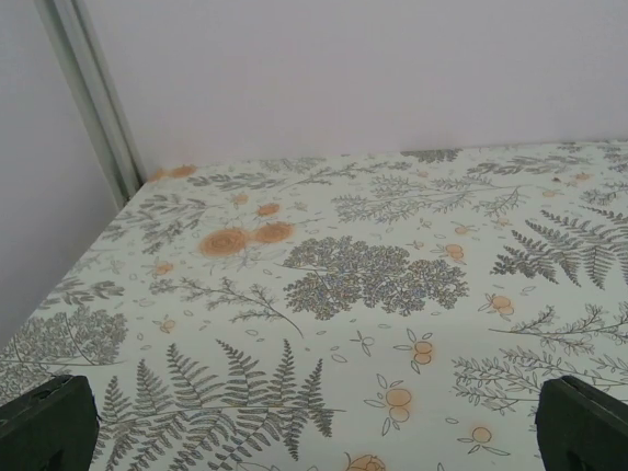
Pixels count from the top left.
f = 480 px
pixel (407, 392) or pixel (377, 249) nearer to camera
pixel (407, 392)

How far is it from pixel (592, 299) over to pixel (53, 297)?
14.5 inches

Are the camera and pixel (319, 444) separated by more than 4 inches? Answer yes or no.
yes

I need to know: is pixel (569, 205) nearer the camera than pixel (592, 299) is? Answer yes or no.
no

